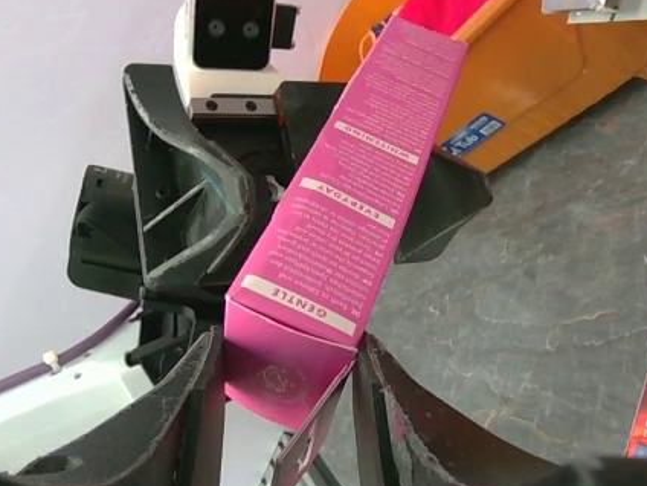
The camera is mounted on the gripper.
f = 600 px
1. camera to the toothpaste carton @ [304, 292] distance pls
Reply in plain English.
About 5.3 inches.
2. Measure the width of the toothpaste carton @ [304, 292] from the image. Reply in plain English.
Approximately 1.2 inches.
